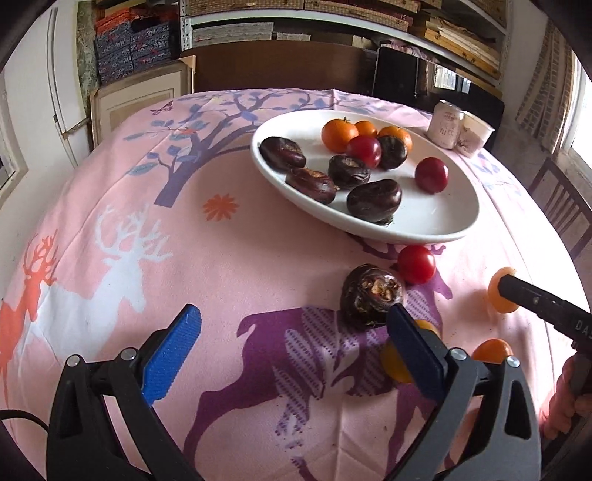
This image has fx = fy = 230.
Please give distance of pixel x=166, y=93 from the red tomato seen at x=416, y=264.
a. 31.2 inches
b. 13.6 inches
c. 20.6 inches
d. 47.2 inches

d

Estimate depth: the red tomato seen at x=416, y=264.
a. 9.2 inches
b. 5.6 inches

b

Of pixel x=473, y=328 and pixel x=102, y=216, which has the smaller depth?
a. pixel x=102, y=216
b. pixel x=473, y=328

b

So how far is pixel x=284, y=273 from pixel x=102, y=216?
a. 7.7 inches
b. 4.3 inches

a

